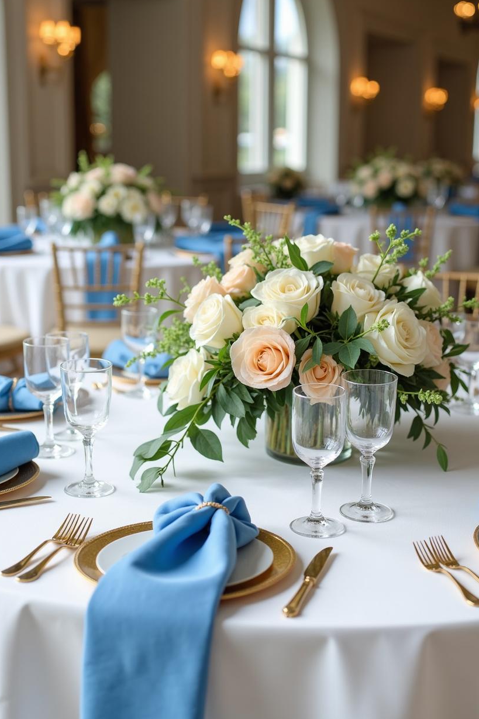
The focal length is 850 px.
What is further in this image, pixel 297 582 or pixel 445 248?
pixel 445 248

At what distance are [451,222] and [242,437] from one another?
556cm

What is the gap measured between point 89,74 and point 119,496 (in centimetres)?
1082

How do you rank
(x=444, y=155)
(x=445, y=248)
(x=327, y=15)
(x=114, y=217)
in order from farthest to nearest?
(x=444, y=155) → (x=327, y=15) → (x=445, y=248) → (x=114, y=217)

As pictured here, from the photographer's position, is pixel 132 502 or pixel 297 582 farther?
pixel 132 502

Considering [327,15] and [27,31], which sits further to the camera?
[327,15]

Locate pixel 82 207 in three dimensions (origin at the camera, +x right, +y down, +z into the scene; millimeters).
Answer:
(-784, -758, 4229)

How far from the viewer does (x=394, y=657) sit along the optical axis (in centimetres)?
98

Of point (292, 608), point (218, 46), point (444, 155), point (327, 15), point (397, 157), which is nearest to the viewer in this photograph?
point (292, 608)

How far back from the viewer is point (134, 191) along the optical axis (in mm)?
4346

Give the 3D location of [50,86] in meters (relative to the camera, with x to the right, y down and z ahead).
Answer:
(-1.55, -2.23, 6.91)

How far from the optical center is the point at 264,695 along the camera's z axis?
3.29ft

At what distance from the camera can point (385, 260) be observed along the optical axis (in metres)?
1.49

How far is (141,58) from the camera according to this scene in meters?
8.91

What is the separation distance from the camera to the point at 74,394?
52.6 inches

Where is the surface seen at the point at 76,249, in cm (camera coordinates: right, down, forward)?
(-70, -47, 365)

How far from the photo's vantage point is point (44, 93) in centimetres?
687

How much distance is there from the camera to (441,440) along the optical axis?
5.51 ft

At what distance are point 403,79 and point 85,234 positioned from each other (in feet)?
34.3

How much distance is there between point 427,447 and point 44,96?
606 cm

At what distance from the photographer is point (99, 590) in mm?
999

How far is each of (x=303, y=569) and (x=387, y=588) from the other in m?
0.12

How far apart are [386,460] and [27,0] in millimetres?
6175
